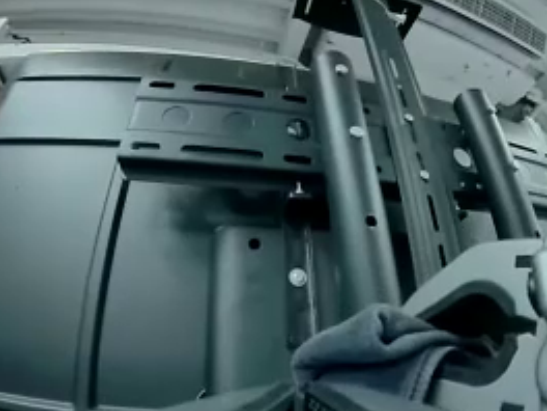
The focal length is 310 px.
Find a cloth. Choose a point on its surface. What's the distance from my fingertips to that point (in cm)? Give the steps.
Where the fingertips would meet: at (319, 371), depth ≈ 11.0 cm
Cloth: at (386, 349), depth ≈ 14.1 cm
Forward = object depth − fingertip depth = 14.1 − 11.0 = 3.1 cm
Right of the fingertips ≈ 3.4 cm
Down from the fingertips ≈ 0.5 cm
Distance = √(forward² + right² + down²) = √(3.1² + 3.4² + 0.5²) = 4.6 cm
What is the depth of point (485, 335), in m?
0.160
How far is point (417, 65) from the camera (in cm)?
156.4
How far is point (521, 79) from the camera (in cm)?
159.1
